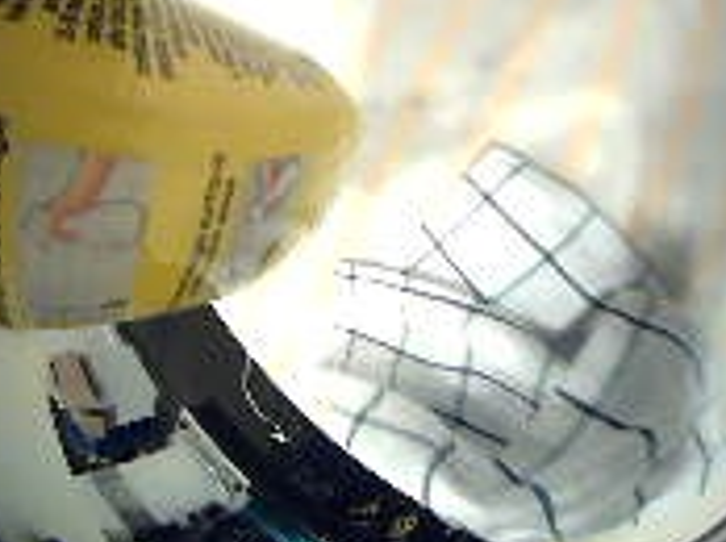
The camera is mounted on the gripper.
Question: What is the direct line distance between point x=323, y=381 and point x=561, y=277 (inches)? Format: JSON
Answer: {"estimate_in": 8.0}

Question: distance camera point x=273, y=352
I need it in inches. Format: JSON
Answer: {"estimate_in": 14.9}

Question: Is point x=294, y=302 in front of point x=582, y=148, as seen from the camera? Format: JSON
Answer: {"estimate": false}

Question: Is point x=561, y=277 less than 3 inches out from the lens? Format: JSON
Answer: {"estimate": false}

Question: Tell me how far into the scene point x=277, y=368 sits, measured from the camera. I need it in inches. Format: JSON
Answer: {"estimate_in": 15.0}

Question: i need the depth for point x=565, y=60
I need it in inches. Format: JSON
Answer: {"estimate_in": 6.5}

